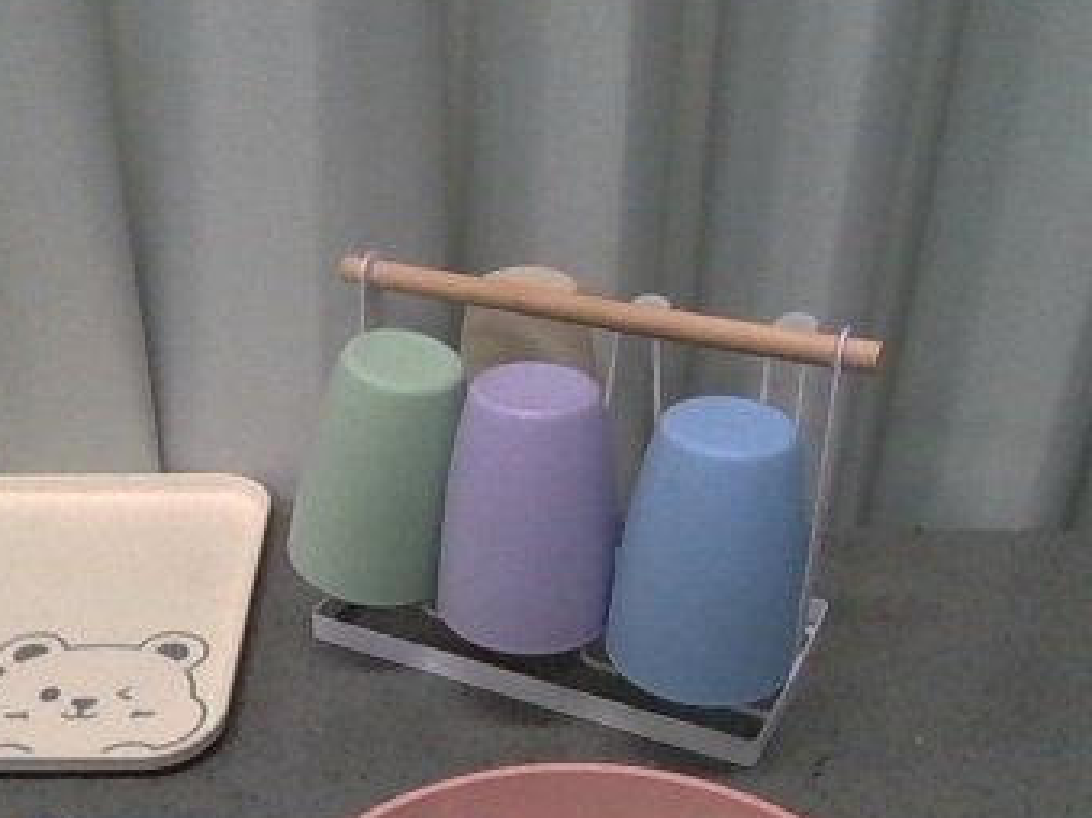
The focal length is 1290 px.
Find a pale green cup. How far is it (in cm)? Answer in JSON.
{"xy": [368, 507], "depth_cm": 56.0}
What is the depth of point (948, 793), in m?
0.549
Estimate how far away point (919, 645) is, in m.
0.651
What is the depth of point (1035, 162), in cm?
66.6
